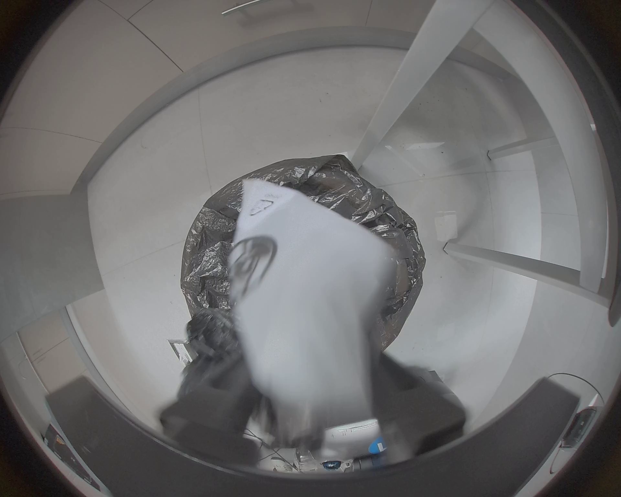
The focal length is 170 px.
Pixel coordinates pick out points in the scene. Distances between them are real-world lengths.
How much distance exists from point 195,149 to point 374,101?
0.49 m

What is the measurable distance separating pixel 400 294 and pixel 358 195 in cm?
10.7

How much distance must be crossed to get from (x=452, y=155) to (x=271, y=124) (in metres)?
0.49

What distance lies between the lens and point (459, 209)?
36.8 cm

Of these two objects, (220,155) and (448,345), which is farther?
(448,345)

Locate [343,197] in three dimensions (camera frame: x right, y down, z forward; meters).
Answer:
(0.033, -0.052, 0.163)

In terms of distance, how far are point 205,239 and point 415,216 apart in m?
0.44

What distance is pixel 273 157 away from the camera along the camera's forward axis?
14.22 inches

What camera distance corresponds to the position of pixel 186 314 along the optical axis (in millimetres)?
439

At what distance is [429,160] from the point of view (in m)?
0.35

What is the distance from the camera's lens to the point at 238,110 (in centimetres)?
33.9

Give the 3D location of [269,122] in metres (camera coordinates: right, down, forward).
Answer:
(-0.101, -0.309, 0.346)

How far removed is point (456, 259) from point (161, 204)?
2.910 feet

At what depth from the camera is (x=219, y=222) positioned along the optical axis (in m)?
0.15

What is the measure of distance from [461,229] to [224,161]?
672 mm

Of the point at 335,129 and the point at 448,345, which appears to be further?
the point at 448,345

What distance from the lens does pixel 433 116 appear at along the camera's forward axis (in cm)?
32.5

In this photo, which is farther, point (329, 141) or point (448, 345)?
point (448, 345)

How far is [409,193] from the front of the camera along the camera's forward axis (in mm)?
368

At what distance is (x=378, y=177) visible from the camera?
1.195 ft

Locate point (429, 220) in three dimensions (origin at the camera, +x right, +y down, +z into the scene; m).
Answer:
(0.310, -0.074, 0.377)
